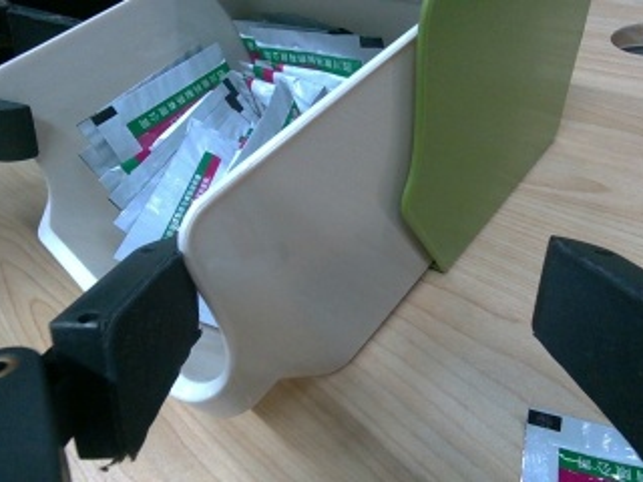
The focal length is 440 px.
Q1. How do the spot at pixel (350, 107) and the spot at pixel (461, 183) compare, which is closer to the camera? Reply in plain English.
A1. The spot at pixel (350, 107) is closer to the camera.

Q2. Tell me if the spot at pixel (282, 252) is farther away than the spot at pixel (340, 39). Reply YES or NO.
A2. NO

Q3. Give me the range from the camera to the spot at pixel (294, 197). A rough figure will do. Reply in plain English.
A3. Close to 9 cm.

